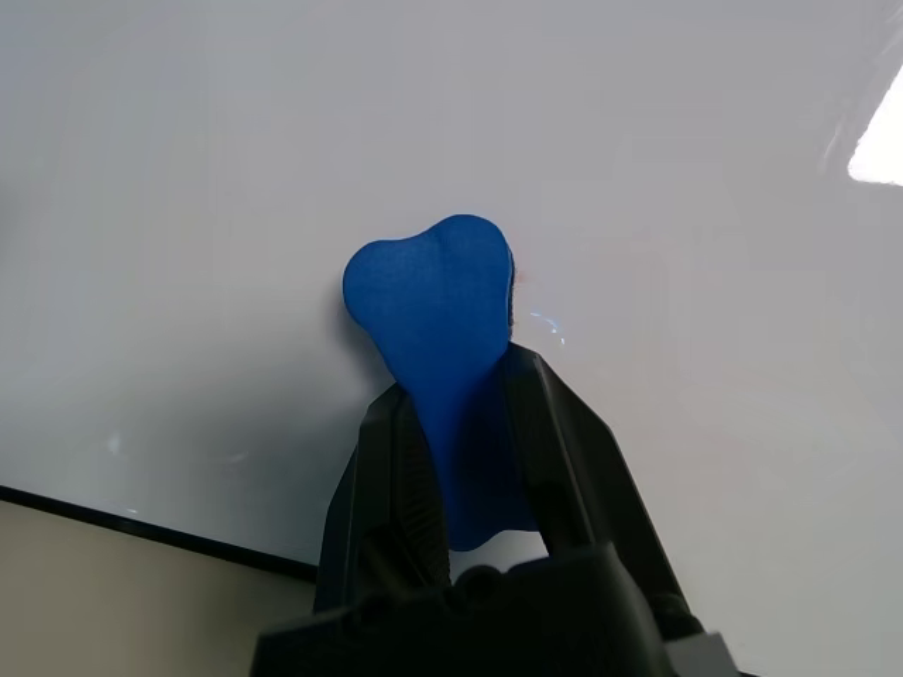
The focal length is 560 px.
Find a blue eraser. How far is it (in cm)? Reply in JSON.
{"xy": [436, 323], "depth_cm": 12.6}
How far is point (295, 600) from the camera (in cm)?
16.4
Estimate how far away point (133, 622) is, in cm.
16.6
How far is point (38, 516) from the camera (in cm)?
16.9
